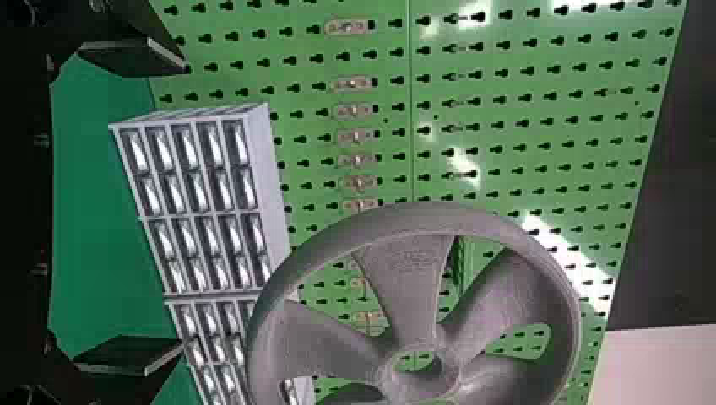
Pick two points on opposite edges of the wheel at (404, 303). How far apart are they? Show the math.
Actual size ~ 26.5 cm
Edges: (257, 303), (578, 303)
Size in pixels = 578 - 257 = 321 px
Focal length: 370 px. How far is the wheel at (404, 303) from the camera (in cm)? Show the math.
Distance from the camera = focal length * actual size / size in pixels = 370 * 26.5 / 321 = 30.5 cm
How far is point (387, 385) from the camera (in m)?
0.309
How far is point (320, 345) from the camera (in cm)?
31.6
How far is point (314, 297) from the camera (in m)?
0.879
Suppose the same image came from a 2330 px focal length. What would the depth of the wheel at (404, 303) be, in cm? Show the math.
Distance from the camera = focal length * actual size / size in pixels = 2330 * 26.5 / 321 = 192.4 cm
